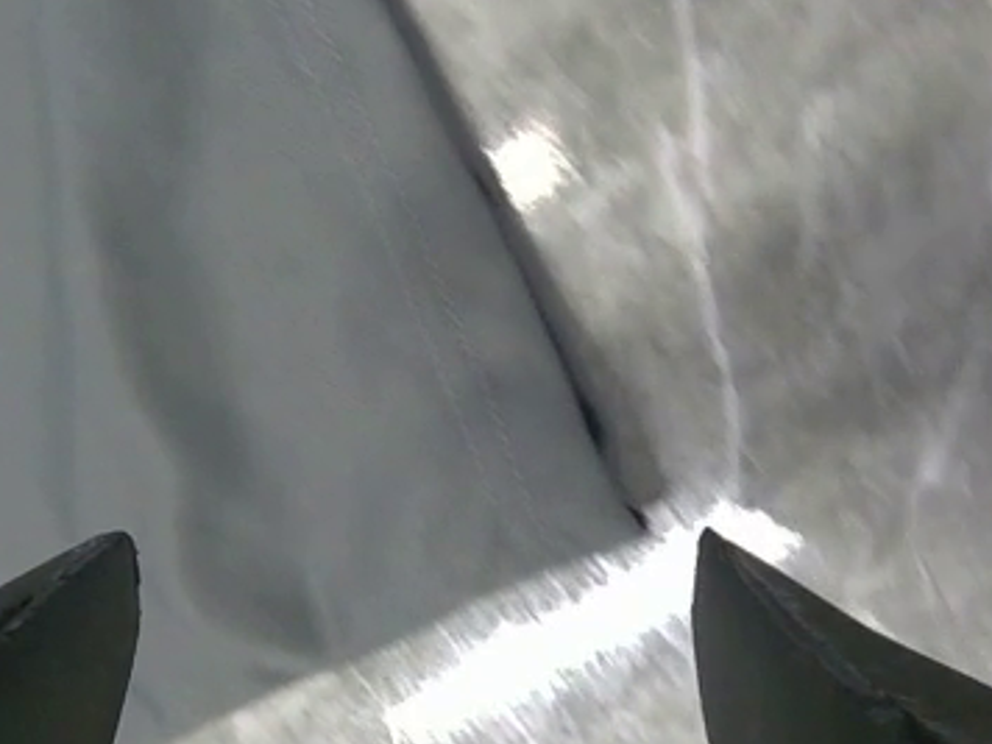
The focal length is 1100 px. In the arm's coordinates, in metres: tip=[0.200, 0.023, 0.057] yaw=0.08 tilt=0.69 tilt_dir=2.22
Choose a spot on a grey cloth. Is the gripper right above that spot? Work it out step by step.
Grey cloth: at (9, 202)
Where the gripper would land: (537, 450)
Gap right in the image ≈ -0.115 m
Gap up in the image ≈ 0.039 m
Image right, in the arm's axes = (cos(yaw), sin(yaw)) = (cos(0.08), sin(0.08)) = (0.997, 0.080)
Image up, in the arm's axes = (-sin(yaw), cos(yaw)) = (-0.080, 0.997)
Move = gap right · image right + gap up · image up = -0.115 · (0.997, 0.080) + 0.039 · (-0.080, 0.997) = (-0.118, 0.030) m
Target = tip + move = (0.200, 0.023) + (-0.118, 0.030) = (0.082, 0.053) m
Distance to move = √((-0.118)² + 0.030²) = 0.122 m
Lined up (within 0.02 m)? 0.122 ≥ 0.02, so no
